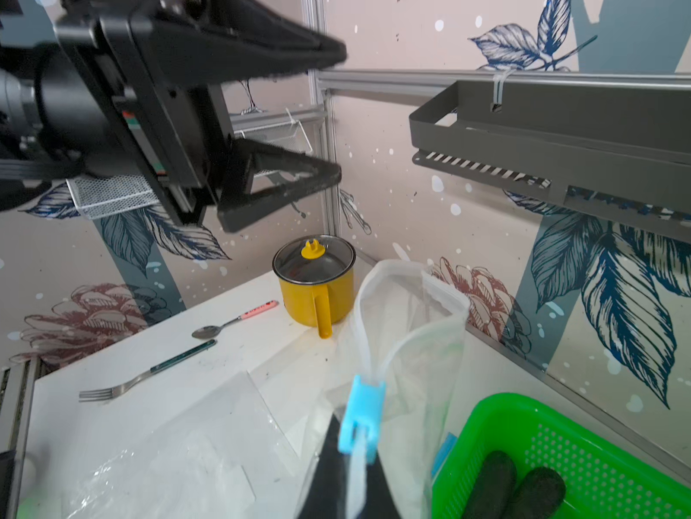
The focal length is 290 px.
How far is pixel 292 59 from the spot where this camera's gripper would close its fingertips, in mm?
130

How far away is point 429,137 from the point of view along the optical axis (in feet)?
1.222

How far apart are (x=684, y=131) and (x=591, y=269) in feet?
0.655

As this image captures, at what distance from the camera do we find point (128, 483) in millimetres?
411

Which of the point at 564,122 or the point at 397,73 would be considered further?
the point at 397,73

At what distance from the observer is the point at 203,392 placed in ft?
1.688

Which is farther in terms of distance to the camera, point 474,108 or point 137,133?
point 474,108

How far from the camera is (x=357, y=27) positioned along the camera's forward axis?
0.596 meters

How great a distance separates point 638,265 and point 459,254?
271mm

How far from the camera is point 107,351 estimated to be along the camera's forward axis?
59.8cm

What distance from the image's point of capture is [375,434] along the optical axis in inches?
3.12

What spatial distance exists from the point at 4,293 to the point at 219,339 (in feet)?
1.239

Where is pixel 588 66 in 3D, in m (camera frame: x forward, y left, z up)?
(0.357, -0.303, 0.224)

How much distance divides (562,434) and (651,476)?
7.5cm

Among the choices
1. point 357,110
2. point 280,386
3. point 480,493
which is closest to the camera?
point 480,493

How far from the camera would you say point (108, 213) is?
510mm

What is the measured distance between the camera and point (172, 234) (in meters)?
0.669

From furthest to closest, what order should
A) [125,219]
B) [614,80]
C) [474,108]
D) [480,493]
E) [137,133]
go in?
1. [125,219]
2. [474,108]
3. [480,493]
4. [614,80]
5. [137,133]

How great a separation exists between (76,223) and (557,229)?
0.849 meters

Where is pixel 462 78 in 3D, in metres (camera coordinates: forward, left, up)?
(0.423, -0.172, 0.248)

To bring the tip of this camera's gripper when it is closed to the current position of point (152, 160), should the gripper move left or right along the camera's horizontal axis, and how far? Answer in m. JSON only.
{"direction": "left", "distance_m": 0.090}

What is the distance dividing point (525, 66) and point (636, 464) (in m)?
0.471

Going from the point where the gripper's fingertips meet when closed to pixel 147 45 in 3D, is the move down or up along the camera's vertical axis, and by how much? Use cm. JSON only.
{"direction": "up", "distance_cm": 11.8}

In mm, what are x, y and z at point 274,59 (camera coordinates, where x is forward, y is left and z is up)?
(116, 28, 75)

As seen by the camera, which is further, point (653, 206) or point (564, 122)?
point (564, 122)

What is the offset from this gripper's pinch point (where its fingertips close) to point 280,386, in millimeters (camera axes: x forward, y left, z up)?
(421, 116, -159)

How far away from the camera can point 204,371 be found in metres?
0.549
